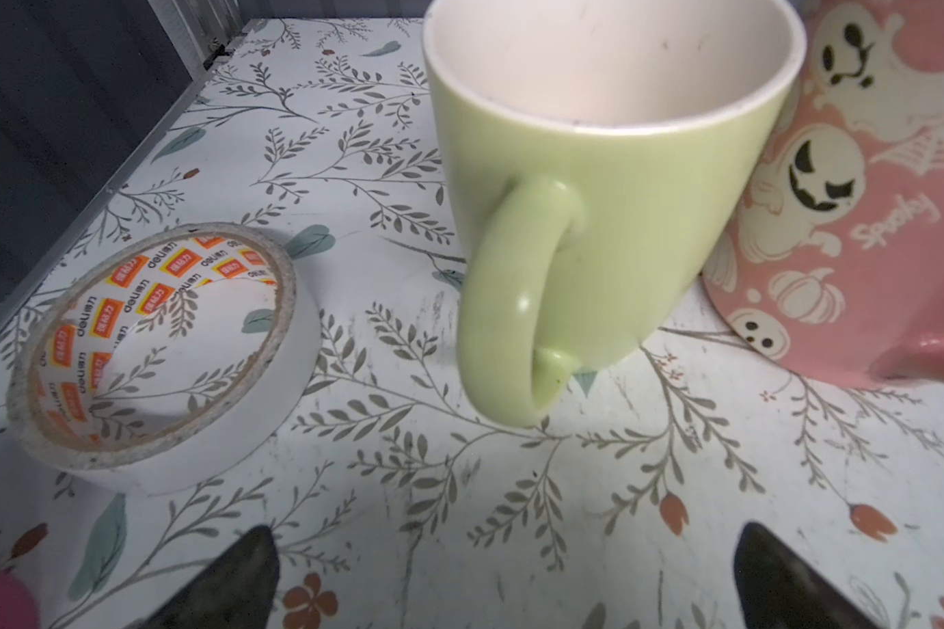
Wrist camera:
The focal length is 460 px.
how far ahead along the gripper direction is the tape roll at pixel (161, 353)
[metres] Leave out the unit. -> 0.088
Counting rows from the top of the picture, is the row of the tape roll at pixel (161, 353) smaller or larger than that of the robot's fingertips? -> smaller
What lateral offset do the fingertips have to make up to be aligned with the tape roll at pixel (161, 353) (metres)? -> 0.131 left
